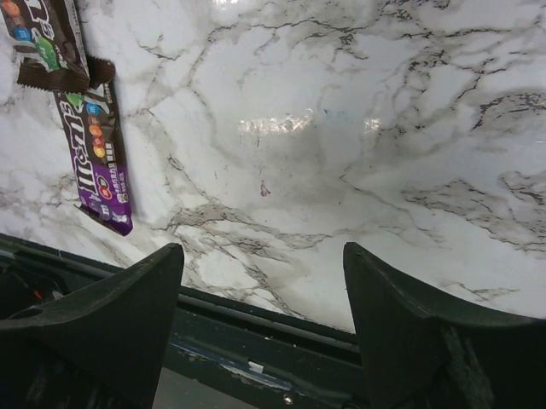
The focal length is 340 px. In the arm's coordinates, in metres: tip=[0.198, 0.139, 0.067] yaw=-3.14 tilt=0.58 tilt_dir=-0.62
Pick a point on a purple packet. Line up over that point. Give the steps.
Purple packet: pixel (90, 115)
Spot straight below the gripper: (309, 195)
Gap right in the picture ~ -0.152 m
Gap up in the picture ~ 0.031 m
Picture right, in the arm's axes = (cos(yaw), sin(yaw)) = (cos(-3.14), sin(-3.14)) = (-1.000, -0.002)
Picture up, in the arm's axes = (-sin(yaw), cos(yaw)) = (0.002, -1.000)
Move = gap right * picture right + gap up * picture up = -0.152 * (-1.000, -0.002) + 0.031 * (0.002, -1.000) = (0.152, -0.031) m
Goal = tip + move = (0.198, 0.139) + (0.152, -0.031) = (0.350, 0.108) m
Length of the move = sqrt(0.152**2 + (-0.031)**2) = 0.155 m
Lined up already (within 0.02 m)? 0.155 >= 0.02, so no
